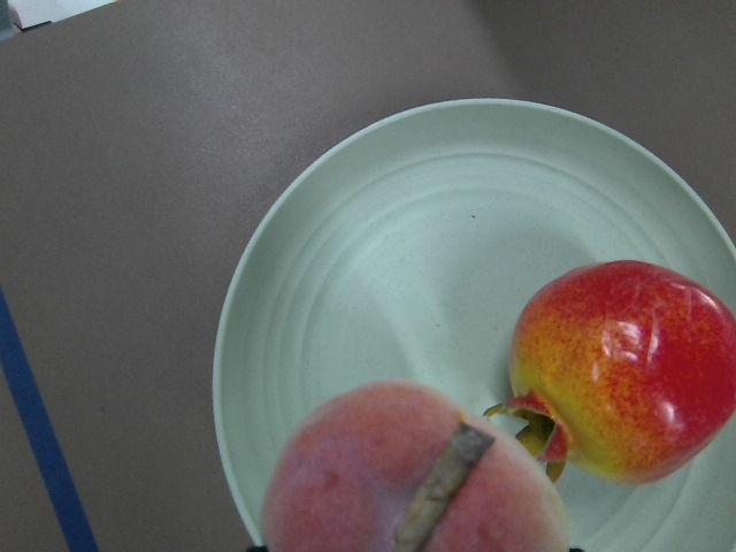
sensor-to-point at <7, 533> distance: 20.8 centimetres
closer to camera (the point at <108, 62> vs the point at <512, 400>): the point at <512, 400>
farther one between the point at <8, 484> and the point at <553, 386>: the point at <8, 484>
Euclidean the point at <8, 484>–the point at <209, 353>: 9.2 centimetres
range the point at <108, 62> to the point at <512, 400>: 23.2 centimetres
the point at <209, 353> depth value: 22.9 centimetres
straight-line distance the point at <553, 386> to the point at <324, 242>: 10.9 centimetres
